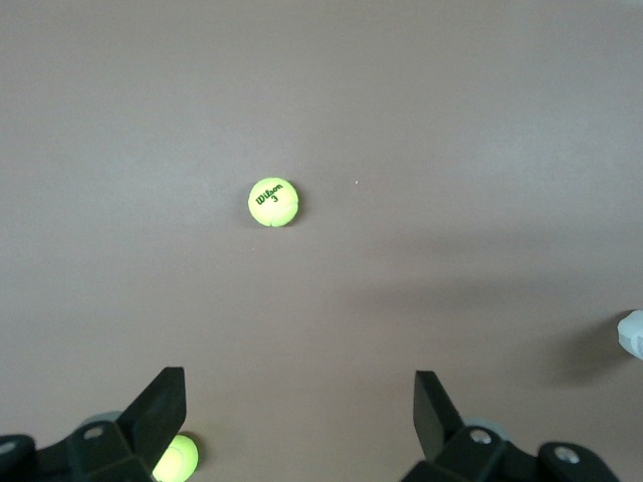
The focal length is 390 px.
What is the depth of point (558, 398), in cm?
61.1
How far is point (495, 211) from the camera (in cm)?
58.1
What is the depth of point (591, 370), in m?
0.606
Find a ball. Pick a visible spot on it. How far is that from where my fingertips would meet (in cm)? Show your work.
Where the fingertips would meet: at (300, 392), depth ≈ 16.4 cm
Ball: at (273, 201), depth ≈ 52.0 cm
Forward = object depth - fingertip depth = 52.0 - 16.4 = 35.6 cm
Right of the fingertips ≈ -5.7 cm
Down from the fingertips ≈ -12.1 cm
Distance = √(forward² + right² + down²) = √(35.6² + (-5.7)² + (-12.1)²) = 38.0 cm
